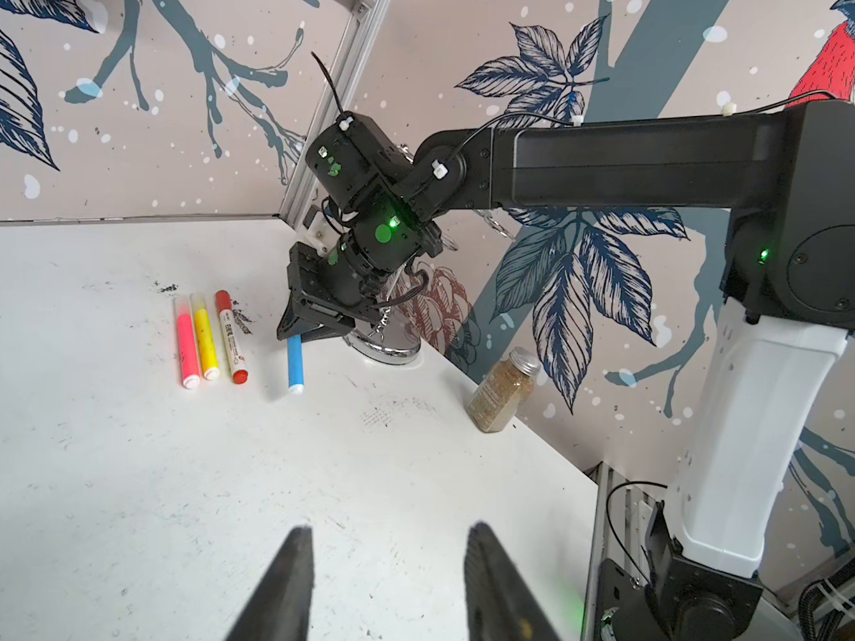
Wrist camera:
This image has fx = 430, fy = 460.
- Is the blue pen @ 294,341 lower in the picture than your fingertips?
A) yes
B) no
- B
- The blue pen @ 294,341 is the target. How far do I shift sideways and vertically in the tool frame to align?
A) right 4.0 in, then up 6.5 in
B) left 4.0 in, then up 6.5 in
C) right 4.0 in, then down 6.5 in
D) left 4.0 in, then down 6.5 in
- D
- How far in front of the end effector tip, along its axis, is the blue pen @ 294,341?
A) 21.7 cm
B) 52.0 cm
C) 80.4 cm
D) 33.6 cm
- D
